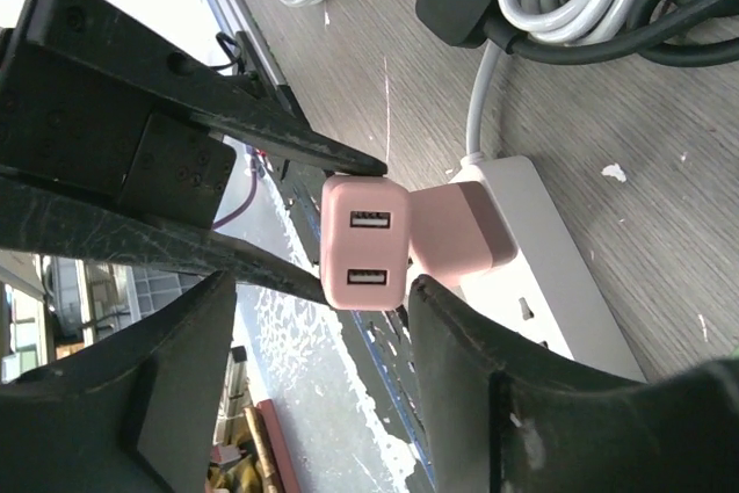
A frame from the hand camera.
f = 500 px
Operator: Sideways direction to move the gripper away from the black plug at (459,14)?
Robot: left
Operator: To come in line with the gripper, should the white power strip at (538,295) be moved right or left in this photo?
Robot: left
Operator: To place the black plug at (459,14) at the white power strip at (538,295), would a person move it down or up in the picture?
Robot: down
